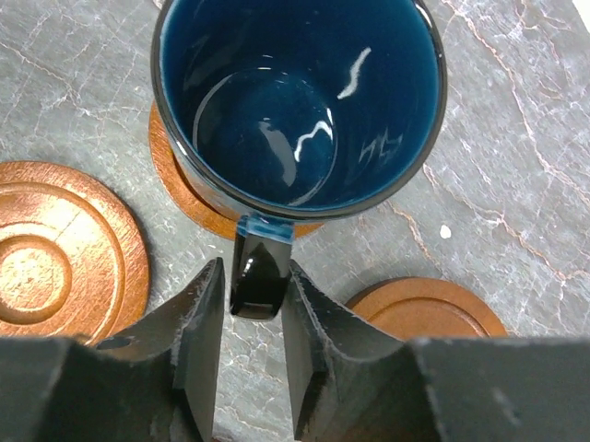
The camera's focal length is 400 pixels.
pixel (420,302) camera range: 21.4 cm.
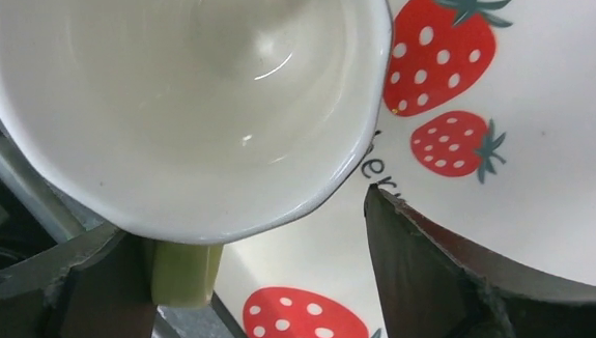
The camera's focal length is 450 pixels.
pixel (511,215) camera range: 22.3 cm.
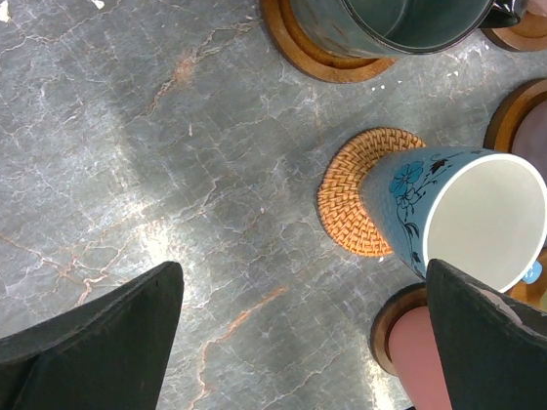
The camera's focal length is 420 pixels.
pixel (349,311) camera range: 33.9 cm.
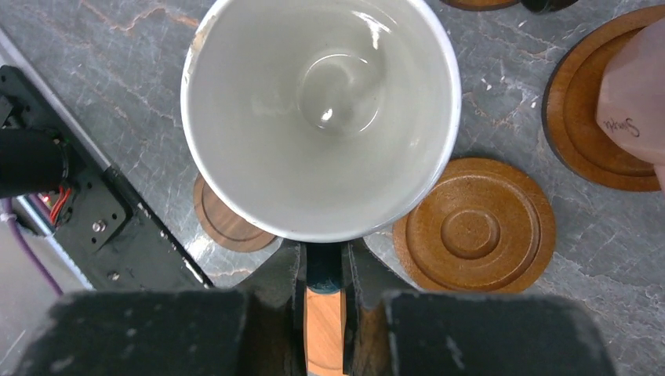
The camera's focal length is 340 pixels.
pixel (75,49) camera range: 32.1 cm.
